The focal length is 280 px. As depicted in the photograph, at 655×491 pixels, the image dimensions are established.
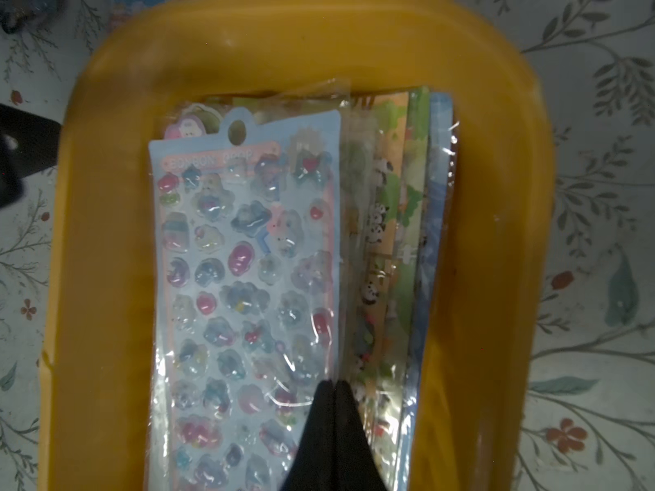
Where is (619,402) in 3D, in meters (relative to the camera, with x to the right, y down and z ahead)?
(0.132, 0.066, 0.120)

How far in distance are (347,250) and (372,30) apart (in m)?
0.064

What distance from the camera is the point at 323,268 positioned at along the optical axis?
0.101 meters

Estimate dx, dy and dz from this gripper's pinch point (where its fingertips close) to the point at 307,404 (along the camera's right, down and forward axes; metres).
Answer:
(-0.012, 0.007, 0.010)

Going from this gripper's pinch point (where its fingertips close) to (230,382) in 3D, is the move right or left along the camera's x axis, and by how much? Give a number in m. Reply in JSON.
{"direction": "left", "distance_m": 0.044}

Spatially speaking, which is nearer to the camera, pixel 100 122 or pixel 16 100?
pixel 100 122

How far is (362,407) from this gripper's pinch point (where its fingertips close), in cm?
2.2

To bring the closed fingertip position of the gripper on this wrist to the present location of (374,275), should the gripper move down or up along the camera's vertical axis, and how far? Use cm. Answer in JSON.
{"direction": "up", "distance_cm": 3.8}

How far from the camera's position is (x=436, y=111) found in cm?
9.5

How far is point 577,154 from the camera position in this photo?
0.120 m

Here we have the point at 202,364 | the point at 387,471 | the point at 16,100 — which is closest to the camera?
the point at 387,471

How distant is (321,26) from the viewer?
80 mm

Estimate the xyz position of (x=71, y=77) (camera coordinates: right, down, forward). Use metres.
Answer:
(-0.170, -0.105, 0.188)

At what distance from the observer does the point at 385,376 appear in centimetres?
11.1

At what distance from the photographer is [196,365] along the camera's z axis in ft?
0.395

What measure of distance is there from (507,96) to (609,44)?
100 mm

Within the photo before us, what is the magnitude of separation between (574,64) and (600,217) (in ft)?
0.214

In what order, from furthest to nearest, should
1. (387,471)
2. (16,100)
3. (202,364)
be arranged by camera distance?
(16,100), (202,364), (387,471)

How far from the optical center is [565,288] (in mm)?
124

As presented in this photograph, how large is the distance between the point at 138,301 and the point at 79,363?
1.13 inches

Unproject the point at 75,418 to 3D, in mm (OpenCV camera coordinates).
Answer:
(-101, 65, 116)

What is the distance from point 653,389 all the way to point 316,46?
191 mm

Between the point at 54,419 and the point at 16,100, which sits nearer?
the point at 54,419

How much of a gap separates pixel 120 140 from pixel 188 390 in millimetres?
98

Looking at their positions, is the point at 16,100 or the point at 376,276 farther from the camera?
the point at 16,100

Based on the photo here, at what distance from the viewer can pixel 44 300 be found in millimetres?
201

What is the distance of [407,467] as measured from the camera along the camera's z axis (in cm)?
11.4
